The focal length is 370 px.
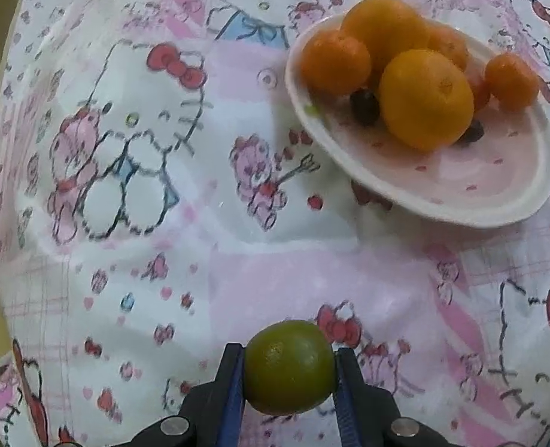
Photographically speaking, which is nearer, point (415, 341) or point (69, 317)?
point (69, 317)

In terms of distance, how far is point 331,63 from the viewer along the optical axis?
19.8 centimetres

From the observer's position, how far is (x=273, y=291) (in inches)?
6.85

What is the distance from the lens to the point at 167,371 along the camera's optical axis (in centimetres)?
14.8

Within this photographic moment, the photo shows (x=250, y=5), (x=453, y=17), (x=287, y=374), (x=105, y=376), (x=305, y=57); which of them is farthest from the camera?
(x=453, y=17)

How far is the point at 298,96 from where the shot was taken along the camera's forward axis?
0.678ft

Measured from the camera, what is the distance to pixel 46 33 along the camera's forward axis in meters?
0.264

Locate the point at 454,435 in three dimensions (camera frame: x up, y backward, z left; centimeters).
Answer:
(-10.2, -14.3, -8.8)

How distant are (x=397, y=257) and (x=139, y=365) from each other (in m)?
0.144

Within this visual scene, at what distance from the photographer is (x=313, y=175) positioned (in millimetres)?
206

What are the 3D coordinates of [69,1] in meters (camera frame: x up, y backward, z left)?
(0.224, -0.273, 0.201)

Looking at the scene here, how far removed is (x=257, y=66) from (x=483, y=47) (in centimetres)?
18.9

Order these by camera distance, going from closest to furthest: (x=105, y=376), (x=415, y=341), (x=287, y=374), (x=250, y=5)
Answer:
(x=287, y=374) → (x=105, y=376) → (x=415, y=341) → (x=250, y=5)

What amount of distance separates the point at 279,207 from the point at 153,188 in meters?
0.067

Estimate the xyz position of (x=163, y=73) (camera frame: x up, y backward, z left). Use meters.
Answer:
(0.093, -0.207, 0.068)

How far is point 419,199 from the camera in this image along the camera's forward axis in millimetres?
185

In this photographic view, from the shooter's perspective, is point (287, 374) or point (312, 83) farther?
point (312, 83)

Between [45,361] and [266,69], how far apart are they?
217 mm

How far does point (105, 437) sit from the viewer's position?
13.1 cm

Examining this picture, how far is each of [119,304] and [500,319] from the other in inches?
8.06

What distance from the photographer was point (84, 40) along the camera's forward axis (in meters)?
0.225

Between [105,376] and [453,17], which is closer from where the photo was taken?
[105,376]
